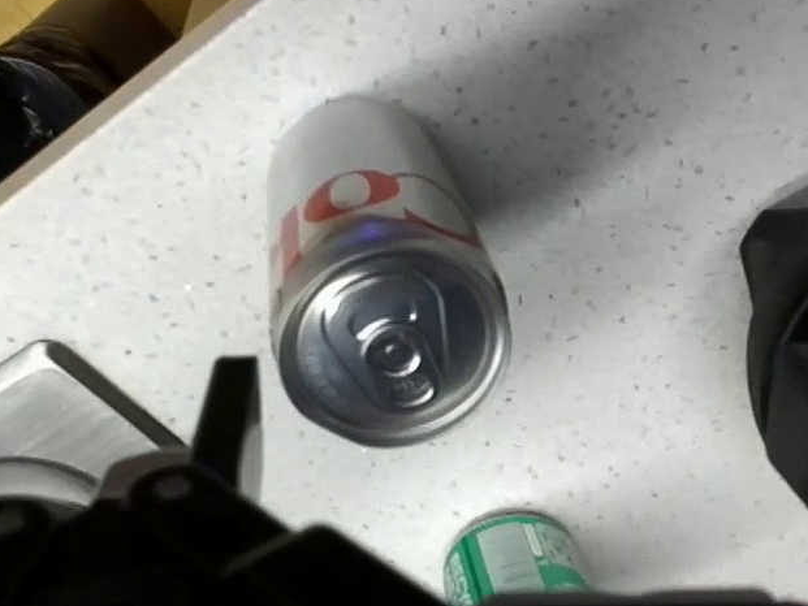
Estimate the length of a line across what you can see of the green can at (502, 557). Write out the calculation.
Actual size ≈ 5.3 cm
Edges: (444, 566), (578, 547)
Apparent size = √((578 - 444)² + (566 - 547)²) = 135 px
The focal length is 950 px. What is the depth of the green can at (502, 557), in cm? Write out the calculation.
Depth = focal length · actual size / apparent size = 950 · 5.3 / 135 = 37.3 cm
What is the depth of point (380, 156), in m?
0.248
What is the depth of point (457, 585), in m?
0.373
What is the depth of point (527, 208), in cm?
31.9
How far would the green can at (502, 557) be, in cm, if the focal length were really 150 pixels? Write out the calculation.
Depth = focal length · actual size / apparent size = 150 · 5.3 / 135 = 5.9 cm
